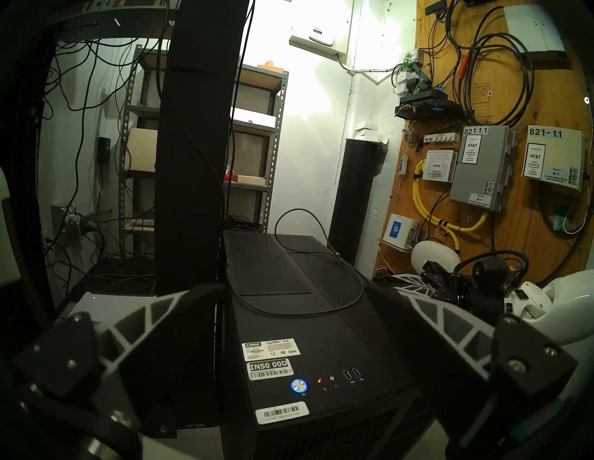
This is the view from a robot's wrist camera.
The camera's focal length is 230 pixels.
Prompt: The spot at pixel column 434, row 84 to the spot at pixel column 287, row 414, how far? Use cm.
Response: 174.0 cm.

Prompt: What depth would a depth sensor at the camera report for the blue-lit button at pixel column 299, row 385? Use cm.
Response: 23.0 cm.

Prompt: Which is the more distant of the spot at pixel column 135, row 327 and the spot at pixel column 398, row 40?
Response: The spot at pixel column 398, row 40.

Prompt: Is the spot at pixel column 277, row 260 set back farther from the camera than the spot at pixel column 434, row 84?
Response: No.

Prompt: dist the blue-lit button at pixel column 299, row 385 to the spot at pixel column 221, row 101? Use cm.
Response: 49.9 cm.

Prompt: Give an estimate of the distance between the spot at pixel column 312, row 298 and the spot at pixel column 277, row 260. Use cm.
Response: 17.5 cm.

